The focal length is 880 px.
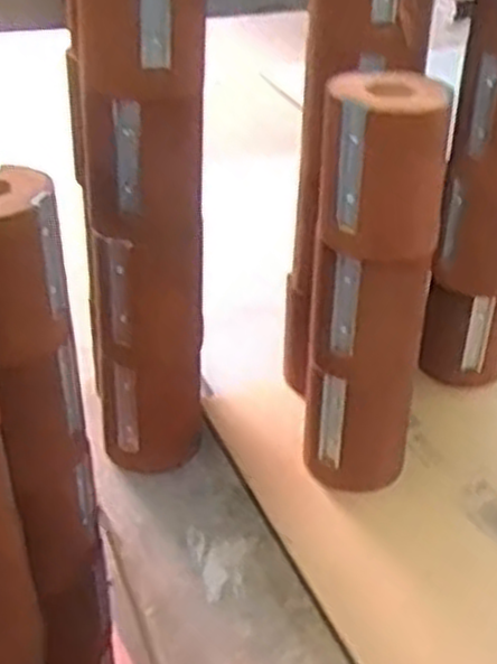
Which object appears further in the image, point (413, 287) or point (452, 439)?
point (452, 439)

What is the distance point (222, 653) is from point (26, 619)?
0.124 meters

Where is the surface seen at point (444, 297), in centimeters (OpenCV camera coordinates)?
(16.9, -3.0, 74.5)

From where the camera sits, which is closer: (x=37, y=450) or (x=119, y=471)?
(x=37, y=450)

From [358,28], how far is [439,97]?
9.3 centimetres

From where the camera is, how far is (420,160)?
0.522m

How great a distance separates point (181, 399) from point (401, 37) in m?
0.310

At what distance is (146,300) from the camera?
61.8 centimetres

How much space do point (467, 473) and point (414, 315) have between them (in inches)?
6.41

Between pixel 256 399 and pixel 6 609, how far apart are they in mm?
300

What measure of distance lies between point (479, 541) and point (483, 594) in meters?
0.043

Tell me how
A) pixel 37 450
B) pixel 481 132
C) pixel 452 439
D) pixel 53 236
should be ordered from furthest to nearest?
pixel 452 439 > pixel 481 132 > pixel 37 450 > pixel 53 236

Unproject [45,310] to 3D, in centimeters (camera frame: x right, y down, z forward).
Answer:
(-12.1, -1.3, 53.3)

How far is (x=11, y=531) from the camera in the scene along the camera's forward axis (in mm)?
519

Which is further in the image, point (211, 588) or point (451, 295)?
point (451, 295)

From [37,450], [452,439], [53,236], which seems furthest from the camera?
[452,439]

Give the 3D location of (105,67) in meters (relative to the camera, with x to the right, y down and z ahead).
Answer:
(-0.086, -0.161, 0.538)

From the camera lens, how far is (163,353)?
2.138ft

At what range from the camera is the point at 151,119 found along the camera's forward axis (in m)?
0.565

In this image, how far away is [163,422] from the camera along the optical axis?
2.250ft

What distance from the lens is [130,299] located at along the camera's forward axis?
24.12 inches

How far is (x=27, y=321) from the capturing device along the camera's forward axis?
527 mm

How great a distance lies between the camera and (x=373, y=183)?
0.528m
